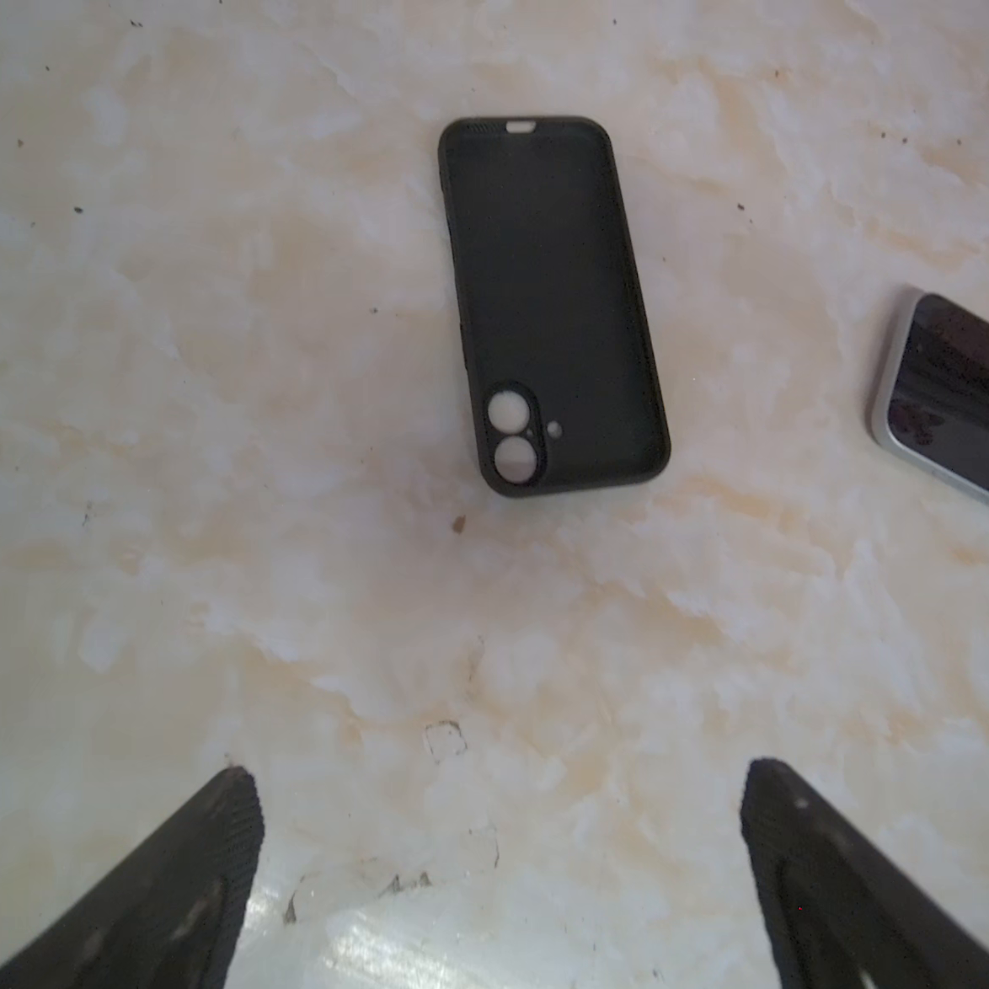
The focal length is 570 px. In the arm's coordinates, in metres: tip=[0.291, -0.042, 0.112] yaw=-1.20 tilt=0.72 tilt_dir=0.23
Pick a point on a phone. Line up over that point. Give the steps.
Phone: at (984, 412)
Where the gripper would land: (455, 720)
Offset right in the picture: about 0.219 m
Offset up in the picture: about 0.109 m
Picture right, in the arm's axes = (cos(yaw), sin(yaw)) = (cos(-1.20), sin(-1.20)) = (0.362, -0.932)
Picture up, in the arm's axes = (-sin(yaw), cos(yaw)) = (0.932, 0.362)
Move = offset right * picture right + offset up * picture up = 0.219 * (0.362, -0.932) + 0.109 * (0.932, 0.362) = (0.181, -0.165) m
Target = tip + move = (0.291, -0.042) + (0.181, -0.165) = (0.472, -0.207) m
Distance to move = sqrt(0.181^2 + (-0.165)^2) = 0.245 m
Lined up to begin with (within 0.02 m)? 0.245 >= 0.02, so no
